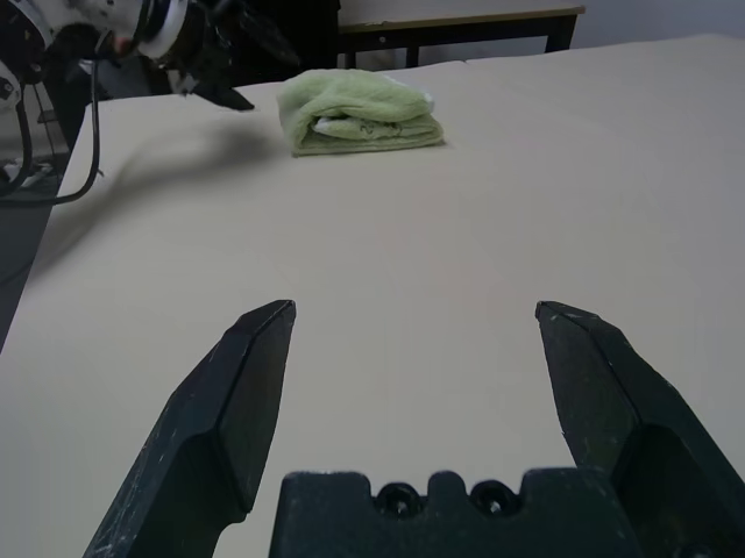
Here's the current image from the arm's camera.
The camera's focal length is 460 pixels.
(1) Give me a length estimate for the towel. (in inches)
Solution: 6.5 inches
